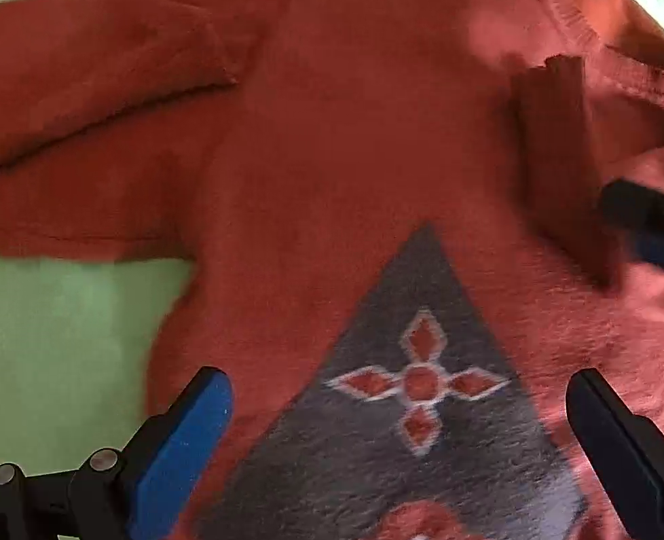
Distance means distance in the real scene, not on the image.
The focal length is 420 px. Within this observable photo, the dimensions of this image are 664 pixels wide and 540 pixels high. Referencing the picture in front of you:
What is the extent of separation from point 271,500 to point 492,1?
28.4cm

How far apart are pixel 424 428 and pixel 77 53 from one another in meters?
0.252

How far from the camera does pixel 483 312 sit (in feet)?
0.566

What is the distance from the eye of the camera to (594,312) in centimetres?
17.8

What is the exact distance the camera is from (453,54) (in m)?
0.197

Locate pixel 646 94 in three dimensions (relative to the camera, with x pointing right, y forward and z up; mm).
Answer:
(214, 211, 123)

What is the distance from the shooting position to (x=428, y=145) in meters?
0.186

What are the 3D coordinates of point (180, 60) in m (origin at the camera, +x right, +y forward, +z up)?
(-0.072, 0.164, 0.092)

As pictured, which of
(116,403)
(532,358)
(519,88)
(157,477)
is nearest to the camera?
(157,477)

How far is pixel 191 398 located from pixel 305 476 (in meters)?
0.072

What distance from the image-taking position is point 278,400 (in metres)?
0.152

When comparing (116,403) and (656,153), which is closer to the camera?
(116,403)

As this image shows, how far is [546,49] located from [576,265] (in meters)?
0.135

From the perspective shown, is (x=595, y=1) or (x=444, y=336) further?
(x=595, y=1)

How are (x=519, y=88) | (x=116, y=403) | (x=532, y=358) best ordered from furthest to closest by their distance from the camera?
(x=519, y=88) > (x=532, y=358) > (x=116, y=403)

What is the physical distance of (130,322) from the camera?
15.9 centimetres

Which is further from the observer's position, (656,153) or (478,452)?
(656,153)

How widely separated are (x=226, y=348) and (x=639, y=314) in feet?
0.674

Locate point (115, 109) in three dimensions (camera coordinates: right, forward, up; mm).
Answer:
(-104, 167, 72)

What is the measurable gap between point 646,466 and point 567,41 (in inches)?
9.95

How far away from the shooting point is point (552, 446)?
15.9cm

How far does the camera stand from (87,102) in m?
0.160

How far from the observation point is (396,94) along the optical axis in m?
0.188
